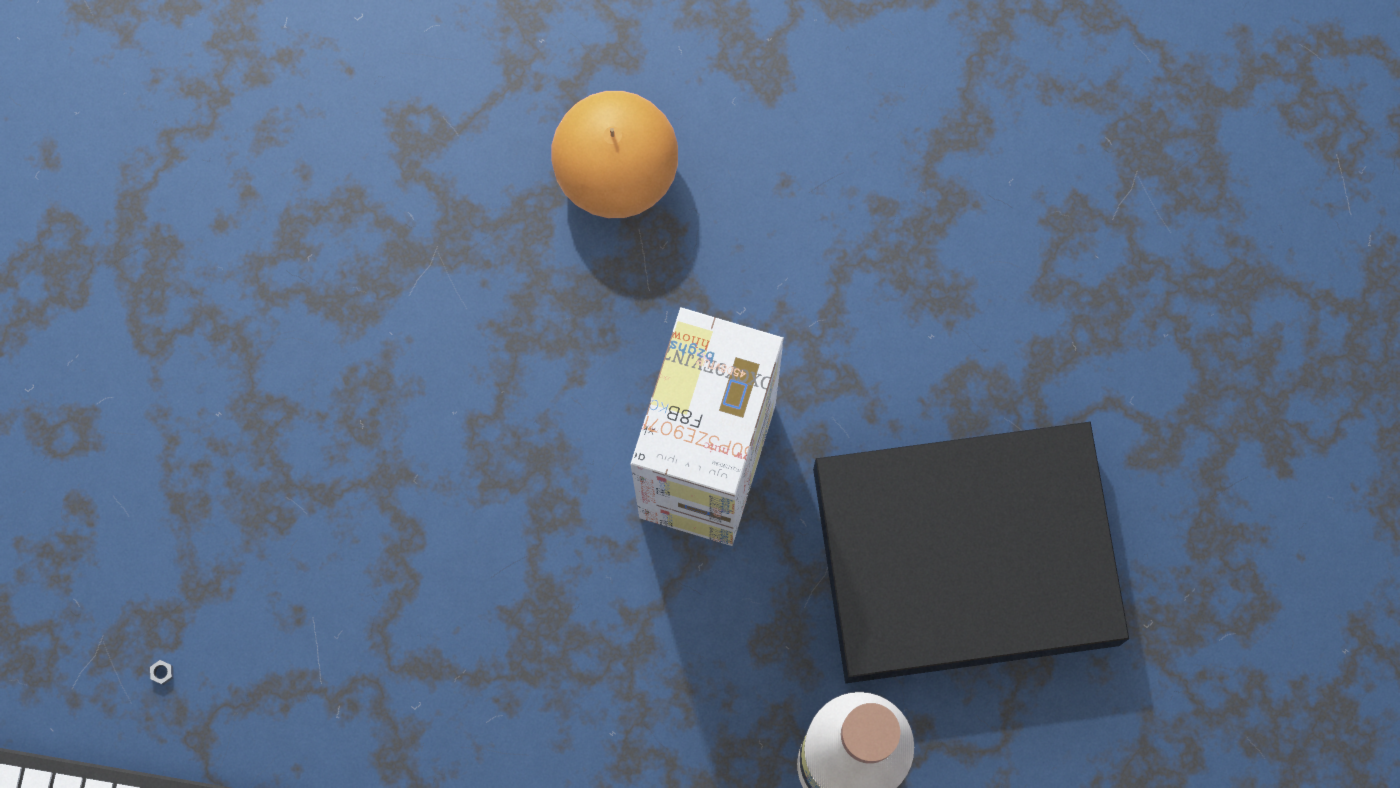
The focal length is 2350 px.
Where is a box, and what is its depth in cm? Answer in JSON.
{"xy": [969, 552], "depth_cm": 143.4}
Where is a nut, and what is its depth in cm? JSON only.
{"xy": [156, 667], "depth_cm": 145.2}
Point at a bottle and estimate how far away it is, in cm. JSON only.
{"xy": [856, 745], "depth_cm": 121.5}
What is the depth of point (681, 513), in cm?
141.3
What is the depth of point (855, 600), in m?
1.427
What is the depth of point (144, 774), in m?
1.429
